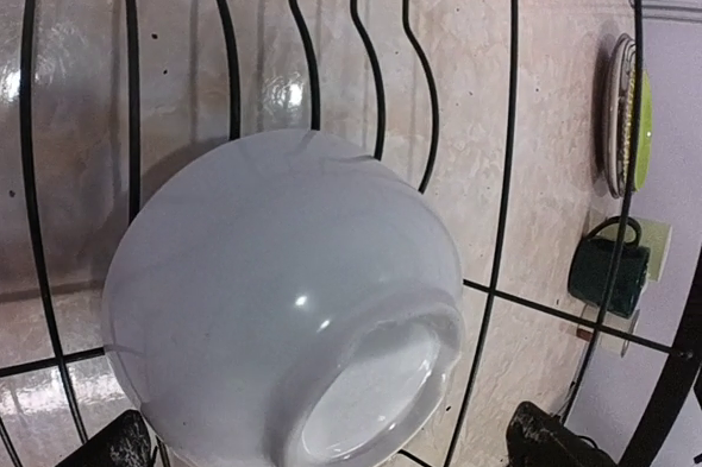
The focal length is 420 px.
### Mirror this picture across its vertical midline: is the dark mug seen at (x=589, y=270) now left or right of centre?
left

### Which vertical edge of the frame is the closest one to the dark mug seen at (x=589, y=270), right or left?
right

